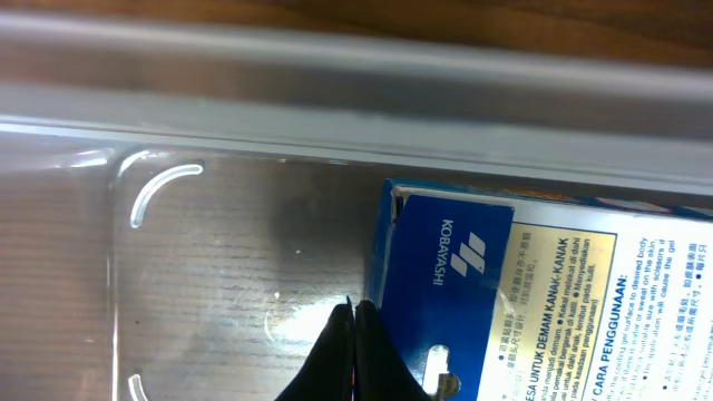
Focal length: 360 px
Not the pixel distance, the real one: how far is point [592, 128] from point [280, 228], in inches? 4.3 inches
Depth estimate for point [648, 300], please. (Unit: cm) 9.5 centimetres
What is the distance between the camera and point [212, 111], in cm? 12.0 centimetres
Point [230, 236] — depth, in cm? 12.6 centimetres
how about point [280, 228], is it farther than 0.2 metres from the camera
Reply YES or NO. NO
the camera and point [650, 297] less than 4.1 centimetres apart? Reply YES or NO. NO
